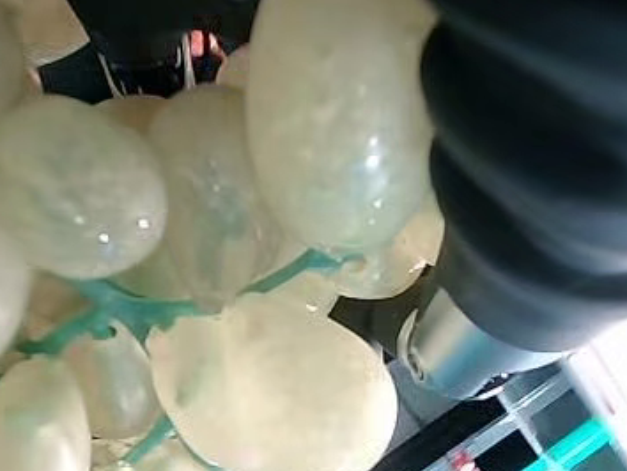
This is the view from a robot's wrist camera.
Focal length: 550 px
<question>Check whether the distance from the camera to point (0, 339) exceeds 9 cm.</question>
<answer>Nope.</answer>
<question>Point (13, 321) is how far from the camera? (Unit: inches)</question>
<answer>3.0 in.</answer>
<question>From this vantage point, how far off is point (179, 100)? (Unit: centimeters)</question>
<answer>9.3 cm.</answer>
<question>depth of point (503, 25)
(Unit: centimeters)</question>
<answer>4.9 cm.</answer>
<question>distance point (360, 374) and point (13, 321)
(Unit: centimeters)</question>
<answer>5.4 cm.</answer>
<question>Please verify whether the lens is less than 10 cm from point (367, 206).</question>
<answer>Yep.</answer>
